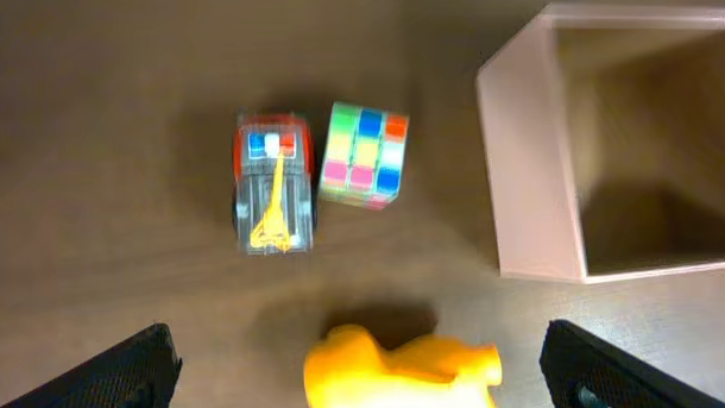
Q1. How far off is the toy truck seen at (271, 181) from whoever took this picture?
[A] 51.3 cm [B] 5.2 cm [C] 11.2 cm [D] 24.0 cm
A1. [D] 24.0 cm

Q2. How far off is the point at (604, 402) from whoever took this picture?
[A] 3.6 cm [B] 7.2 cm [C] 14.7 cm
A2. [B] 7.2 cm

Q3. How far off is the point at (723, 92) from whoever took this picture?
[A] 14.8 cm [B] 67.5 cm [C] 31.6 cm [D] 6.9 cm
A3. [C] 31.6 cm

